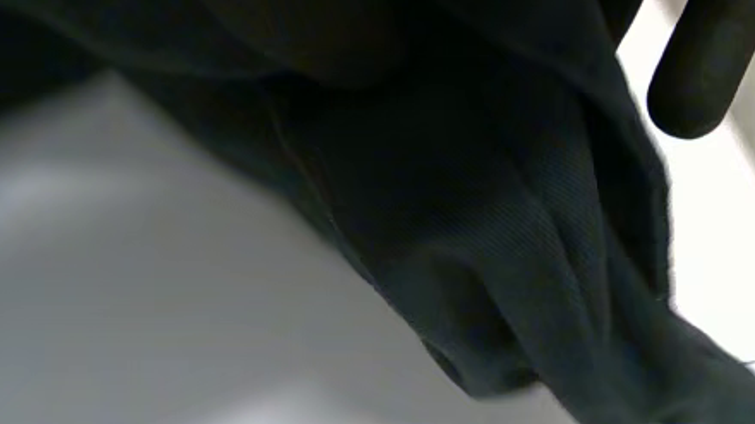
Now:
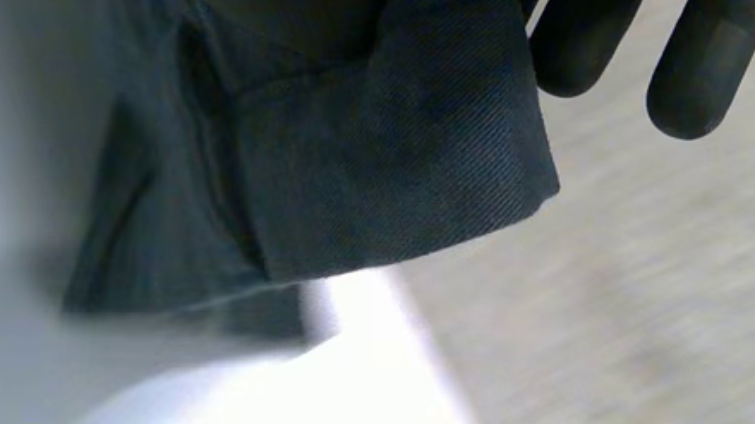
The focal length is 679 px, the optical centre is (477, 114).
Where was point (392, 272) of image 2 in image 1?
hidden
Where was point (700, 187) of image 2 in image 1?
out of view
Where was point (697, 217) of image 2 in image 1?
out of view
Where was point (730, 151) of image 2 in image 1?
out of view
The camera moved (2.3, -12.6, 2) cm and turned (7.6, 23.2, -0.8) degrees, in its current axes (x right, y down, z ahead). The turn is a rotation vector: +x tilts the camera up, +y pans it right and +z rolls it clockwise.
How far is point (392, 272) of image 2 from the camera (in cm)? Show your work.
Same point in image 1: hidden, so can't triangulate
Depth ≈ 55.7 cm
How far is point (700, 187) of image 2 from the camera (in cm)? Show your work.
Same point in image 1: out of view, so can't triangulate
Depth ≈ 50.9 cm
